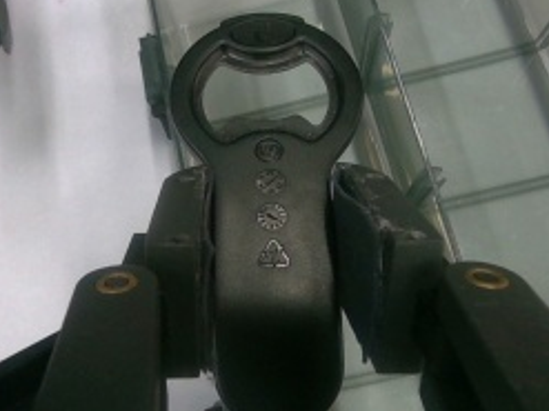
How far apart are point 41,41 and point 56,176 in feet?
0.204

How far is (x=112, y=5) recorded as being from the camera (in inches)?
7.81

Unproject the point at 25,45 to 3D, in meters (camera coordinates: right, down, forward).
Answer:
(-0.105, -0.067, 0.196)

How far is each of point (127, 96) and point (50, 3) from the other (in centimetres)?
6.1

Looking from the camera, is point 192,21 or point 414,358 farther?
point 192,21

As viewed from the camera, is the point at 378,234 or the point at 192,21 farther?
the point at 192,21

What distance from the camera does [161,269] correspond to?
7.5cm

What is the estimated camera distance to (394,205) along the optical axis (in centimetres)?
8.4

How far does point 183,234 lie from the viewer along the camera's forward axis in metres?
0.077

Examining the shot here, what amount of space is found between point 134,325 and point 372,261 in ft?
0.126

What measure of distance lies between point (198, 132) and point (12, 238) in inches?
4.65

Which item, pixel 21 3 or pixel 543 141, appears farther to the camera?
pixel 21 3

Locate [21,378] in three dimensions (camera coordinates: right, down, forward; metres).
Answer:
(-0.035, 0.024, 0.064)

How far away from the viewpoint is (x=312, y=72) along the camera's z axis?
18.3 centimetres

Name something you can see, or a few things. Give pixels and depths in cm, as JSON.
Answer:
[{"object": "black bottle opener", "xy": [272, 241], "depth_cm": 8.9}]

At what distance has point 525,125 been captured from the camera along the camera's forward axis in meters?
0.172

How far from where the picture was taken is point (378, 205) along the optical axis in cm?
8.4

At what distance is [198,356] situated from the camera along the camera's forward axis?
0.078 meters
